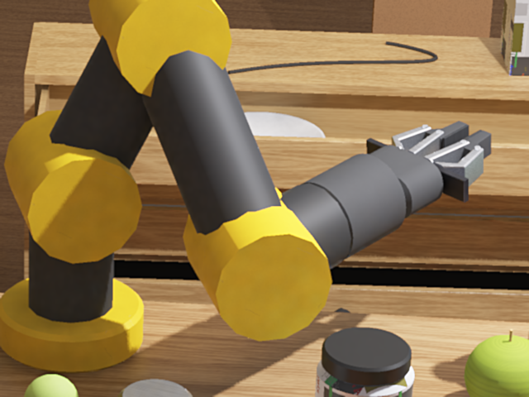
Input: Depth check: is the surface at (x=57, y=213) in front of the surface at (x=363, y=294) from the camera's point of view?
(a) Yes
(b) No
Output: (a)
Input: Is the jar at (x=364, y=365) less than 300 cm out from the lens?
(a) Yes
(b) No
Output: (a)
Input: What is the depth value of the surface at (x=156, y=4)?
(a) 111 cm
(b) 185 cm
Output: (b)
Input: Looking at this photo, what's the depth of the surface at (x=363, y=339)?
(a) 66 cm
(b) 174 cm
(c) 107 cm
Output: (b)
